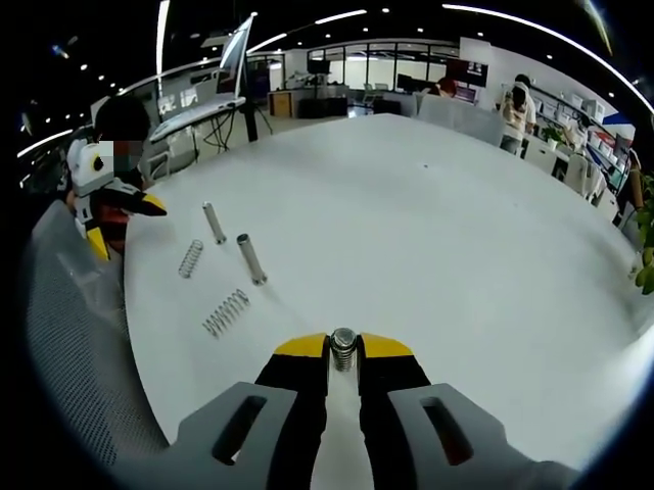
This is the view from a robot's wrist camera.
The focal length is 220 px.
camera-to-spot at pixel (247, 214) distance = 29.7 centimeters
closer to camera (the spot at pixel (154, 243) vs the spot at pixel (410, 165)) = The spot at pixel (154, 243)
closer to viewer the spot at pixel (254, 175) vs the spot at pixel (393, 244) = The spot at pixel (393, 244)
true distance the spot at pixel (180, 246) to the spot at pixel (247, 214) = 11.2 centimeters
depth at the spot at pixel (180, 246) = 24.8 centimeters
